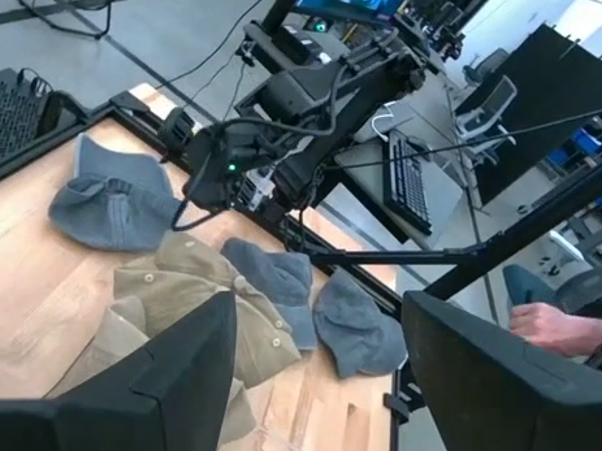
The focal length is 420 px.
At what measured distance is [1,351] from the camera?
1.444 ft

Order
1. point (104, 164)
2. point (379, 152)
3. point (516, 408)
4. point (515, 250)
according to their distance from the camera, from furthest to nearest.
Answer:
point (379, 152) → point (515, 250) → point (104, 164) → point (516, 408)

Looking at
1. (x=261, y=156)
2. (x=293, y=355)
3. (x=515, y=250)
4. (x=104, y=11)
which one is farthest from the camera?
(x=104, y=11)

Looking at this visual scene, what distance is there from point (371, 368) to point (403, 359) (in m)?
0.093

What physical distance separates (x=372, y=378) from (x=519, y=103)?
487.9 cm

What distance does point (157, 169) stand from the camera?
72.3 cm

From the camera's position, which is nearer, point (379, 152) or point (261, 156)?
point (261, 156)

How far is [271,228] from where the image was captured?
85.0 cm

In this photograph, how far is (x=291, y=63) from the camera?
1170 mm

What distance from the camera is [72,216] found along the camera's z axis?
0.578m

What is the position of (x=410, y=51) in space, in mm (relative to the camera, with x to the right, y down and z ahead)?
(159, -256, 629)

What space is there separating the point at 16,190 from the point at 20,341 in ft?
0.754

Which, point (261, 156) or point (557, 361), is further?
point (261, 156)

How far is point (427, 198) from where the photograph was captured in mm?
1290

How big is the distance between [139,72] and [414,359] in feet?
9.469

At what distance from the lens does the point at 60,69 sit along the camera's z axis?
85.67 inches

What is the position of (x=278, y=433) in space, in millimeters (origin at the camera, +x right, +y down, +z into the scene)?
(-32, 295, 589)

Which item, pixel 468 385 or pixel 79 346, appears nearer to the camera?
pixel 468 385

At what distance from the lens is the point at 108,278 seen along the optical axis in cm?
57.6

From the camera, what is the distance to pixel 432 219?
47.95 inches

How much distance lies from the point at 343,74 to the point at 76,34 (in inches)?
99.86

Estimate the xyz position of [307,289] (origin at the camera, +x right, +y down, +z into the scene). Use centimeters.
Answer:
(1.0, 11.3, 74.4)

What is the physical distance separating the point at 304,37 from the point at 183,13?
290.2 centimetres
